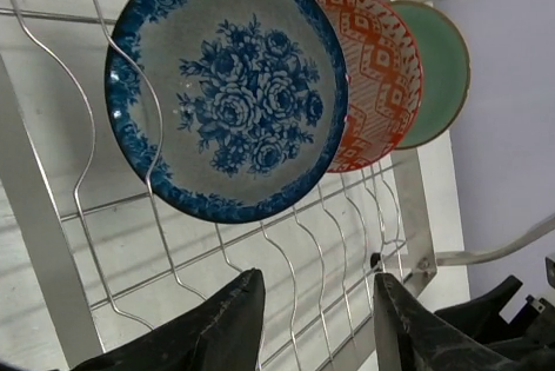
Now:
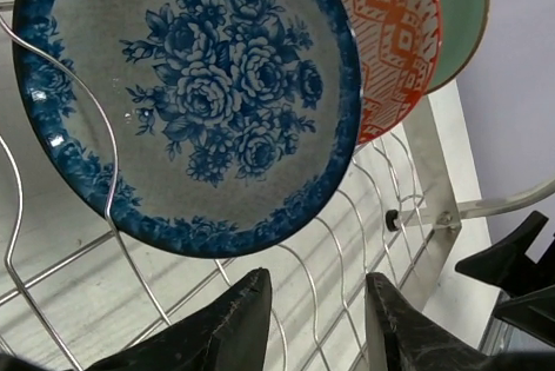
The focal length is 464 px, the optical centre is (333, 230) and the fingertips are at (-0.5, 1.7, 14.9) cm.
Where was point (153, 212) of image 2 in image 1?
[180, 185]
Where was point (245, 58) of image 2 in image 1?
[268, 84]
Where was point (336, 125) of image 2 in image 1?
[328, 134]
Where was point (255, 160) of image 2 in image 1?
[264, 161]
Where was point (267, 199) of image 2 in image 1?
[269, 188]
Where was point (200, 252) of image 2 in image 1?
[212, 217]
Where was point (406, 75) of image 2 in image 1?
[393, 123]
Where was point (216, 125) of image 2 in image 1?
[239, 132]
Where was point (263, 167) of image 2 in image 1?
[270, 167]
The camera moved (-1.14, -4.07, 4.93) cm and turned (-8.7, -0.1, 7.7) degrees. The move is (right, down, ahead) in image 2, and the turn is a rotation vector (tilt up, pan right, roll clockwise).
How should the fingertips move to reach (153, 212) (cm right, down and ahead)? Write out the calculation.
Same point in image 1: (180, 185)
Lens distortion: small
Without the rotation = (180, 185) rotated by (8.7, 0.1, -7.7) degrees = (168, 134)
Disparity in y = 134 - 212 = -78 px
Pixels from centre = 134 - 230 = -96 px
Depth = (focal length * move down - pixels from centre * move ahead) / disparity = (464 * (-4.07) - (-96) * 4.93) / (-78) = (-1888.48 - (-473.28)) / (-78) = -1415.2 / (-78) = 18.1 cm
Right of the camera = (x - centre x) * depth / focal length = (153 - 333) * 18.1 / 464 = -7.0 cm
Down from the camera = (y - centre y) * depth / focal length = (212 - 230) * 18.1 / 464 = -0.7 cm
From the fingertips = (right, down, depth) - fingertips = (-7.0, -0.7, 18.1) - (-0.5, 1.7, 14.9) = (-6.5, -2.4, 3.2) cm
Between the fingers? no
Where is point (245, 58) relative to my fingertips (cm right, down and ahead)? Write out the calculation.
Same point in image 1: (268, 84)
Lens distortion: small
Without the rotation = (268, 84) rotated by (8.7, 0.1, -7.7) degrees = (240, 13)
Disparity in y = 13 - 58 = -45 px
Pixels from centre = 13 - 230 = -217 px
Depth = (focal length * move down - pixels from centre * move ahead) / disparity = (464 * (-4.07) - (-217) * 4.93) / (-45) = (-1888.48 - (-1069.81)) / (-45) = -818.67 / (-45) = 18.2 cm
Right of the camera = (x - centre x) * depth / focal length = (245 - 333) * 18.2 / 464 = -3.5 cm
Down from the camera = (y - centre y) * depth / focal length = (58 - 230) * 18.2 / 464 = -6.7 cm
From the fingertips = (right, down, depth) - fingertips = (-3.5, -6.7, 18.2) - (-0.5, 1.7, 14.9) = (-3.0, -8.4, 3.3) cm
Between the fingers? no
